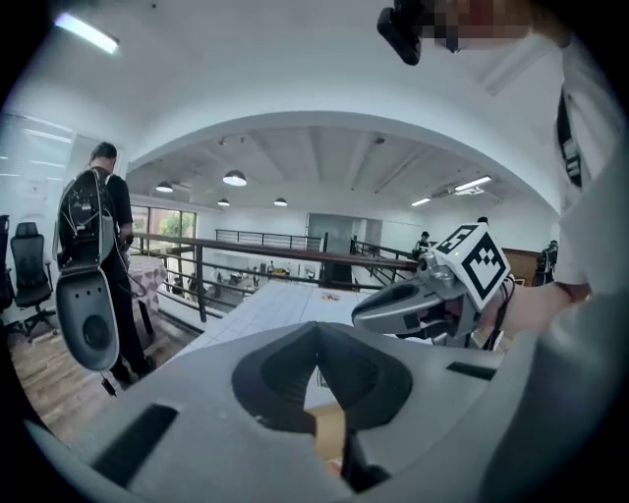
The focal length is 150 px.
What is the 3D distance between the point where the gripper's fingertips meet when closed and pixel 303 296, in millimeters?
789

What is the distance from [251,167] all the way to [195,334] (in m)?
5.39

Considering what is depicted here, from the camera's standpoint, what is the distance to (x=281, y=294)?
84.2 centimetres

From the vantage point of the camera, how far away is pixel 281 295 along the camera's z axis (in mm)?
826

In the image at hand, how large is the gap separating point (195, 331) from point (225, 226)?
21.958 feet

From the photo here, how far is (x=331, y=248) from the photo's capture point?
275.51 inches

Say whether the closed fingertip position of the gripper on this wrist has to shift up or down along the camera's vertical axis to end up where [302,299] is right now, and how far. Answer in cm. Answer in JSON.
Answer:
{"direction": "down", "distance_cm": 23.2}

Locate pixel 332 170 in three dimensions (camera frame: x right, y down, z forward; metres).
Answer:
(0.488, -2.905, 5.025)

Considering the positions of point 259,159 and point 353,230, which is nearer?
point 259,159

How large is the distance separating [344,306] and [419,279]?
667mm

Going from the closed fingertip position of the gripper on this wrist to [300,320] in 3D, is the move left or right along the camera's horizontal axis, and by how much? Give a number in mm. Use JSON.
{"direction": "left", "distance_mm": 91}

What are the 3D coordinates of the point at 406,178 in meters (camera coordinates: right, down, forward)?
(3.005, -2.466, 4.389)

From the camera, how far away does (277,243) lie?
690.0 cm

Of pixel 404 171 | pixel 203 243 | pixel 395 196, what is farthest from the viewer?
pixel 395 196

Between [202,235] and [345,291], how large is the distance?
8.40 metres

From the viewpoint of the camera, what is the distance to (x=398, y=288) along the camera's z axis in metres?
0.19

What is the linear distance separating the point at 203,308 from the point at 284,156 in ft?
15.24

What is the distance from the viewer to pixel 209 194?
16.407 ft

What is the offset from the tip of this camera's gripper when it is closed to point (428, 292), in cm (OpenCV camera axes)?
(11.9, -0.4, 3.5)

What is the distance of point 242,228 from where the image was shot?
6664 millimetres

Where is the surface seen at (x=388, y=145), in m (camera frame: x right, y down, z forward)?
(1.752, -2.627, 3.085)

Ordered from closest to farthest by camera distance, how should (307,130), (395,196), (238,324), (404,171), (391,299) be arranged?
(391,299) → (238,324) → (307,130) → (404,171) → (395,196)

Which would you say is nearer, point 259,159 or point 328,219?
point 259,159

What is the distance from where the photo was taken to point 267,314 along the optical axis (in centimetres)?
60.5

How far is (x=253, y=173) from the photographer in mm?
5175

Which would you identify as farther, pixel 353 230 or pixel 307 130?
pixel 353 230

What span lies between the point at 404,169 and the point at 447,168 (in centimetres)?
128.3
